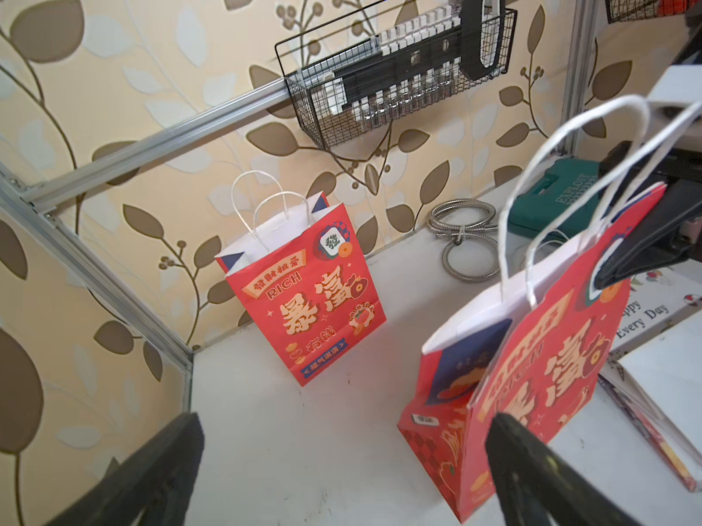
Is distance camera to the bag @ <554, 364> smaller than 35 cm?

yes

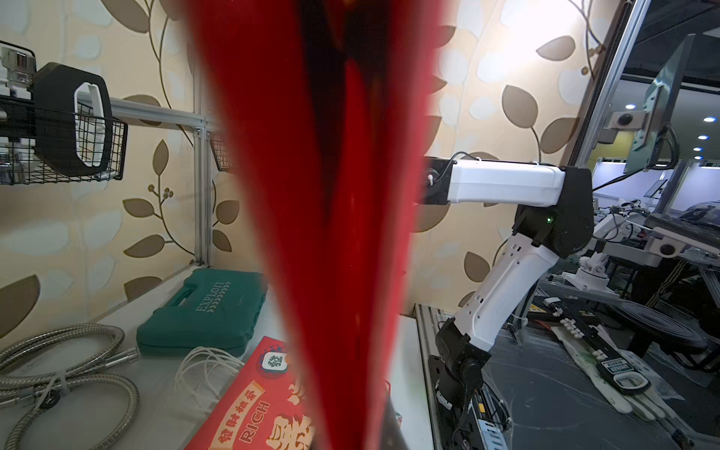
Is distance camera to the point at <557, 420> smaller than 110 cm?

yes

